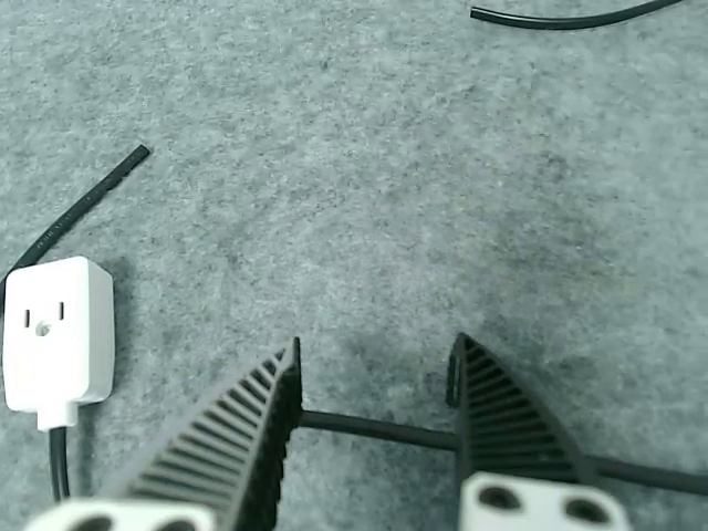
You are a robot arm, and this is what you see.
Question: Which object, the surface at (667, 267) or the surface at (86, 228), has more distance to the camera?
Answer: the surface at (86, 228)

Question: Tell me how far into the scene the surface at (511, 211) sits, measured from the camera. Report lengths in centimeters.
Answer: 18.6 centimeters

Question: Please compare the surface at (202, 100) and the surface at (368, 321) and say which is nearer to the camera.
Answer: the surface at (368, 321)

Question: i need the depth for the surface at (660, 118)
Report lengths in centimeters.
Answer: 19.6 centimeters

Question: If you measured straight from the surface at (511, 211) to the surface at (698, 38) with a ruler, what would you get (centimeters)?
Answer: 11.9 centimeters

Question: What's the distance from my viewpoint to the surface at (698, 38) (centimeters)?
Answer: 21.0 centimeters

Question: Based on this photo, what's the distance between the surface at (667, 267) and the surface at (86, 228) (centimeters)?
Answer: 21.7 centimeters

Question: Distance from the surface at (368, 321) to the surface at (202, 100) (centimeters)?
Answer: 12.6 centimeters

